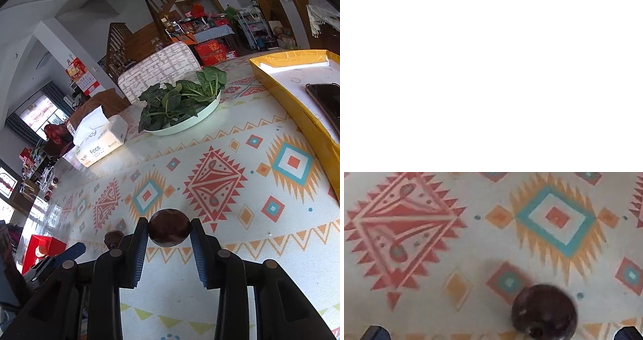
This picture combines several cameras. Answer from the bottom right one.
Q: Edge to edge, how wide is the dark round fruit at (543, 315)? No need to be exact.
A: 3 cm
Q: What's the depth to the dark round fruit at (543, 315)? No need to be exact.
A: 12 cm
